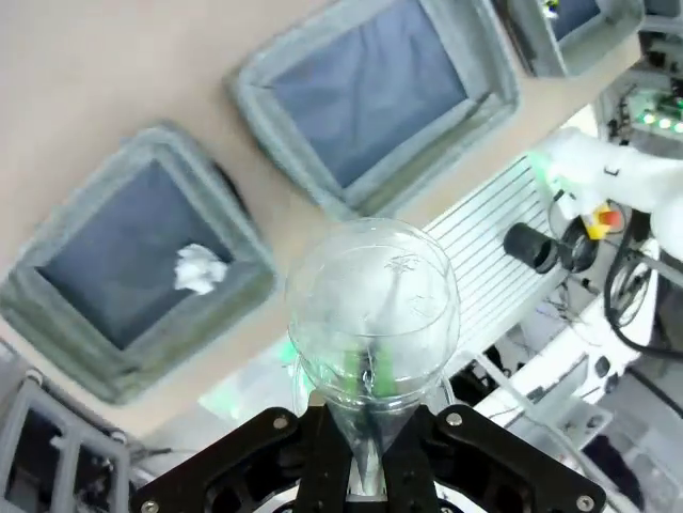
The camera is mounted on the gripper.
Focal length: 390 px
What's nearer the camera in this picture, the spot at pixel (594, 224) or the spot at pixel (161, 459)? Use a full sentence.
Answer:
Comparing the spot at pixel (594, 224) with the spot at pixel (161, 459), the nearer to the camera is the spot at pixel (594, 224).
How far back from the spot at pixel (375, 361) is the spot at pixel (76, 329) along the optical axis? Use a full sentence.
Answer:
With the spot at pixel (375, 361) set to zero depth, the spot at pixel (76, 329) sits at 11.7 in.
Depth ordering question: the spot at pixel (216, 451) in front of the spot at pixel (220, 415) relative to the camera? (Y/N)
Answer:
Y
